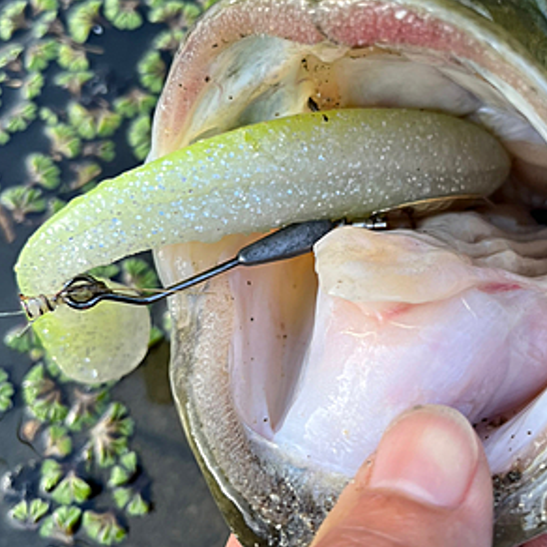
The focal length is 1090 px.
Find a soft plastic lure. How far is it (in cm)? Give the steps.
Position in the image: (233, 206)
Edges: (23, 296), (473, 124)
Apparent size = sqrt((473 - 23)^2 + (296 - 124)^2) = 482 px
True size: about 6.5 cm
Distance = focal length * true size / apparent size = 1090 * 6.5 / 482 = 14.7 cm
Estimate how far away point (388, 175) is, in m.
0.150
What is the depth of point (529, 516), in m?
0.139
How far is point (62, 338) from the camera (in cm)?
16.8
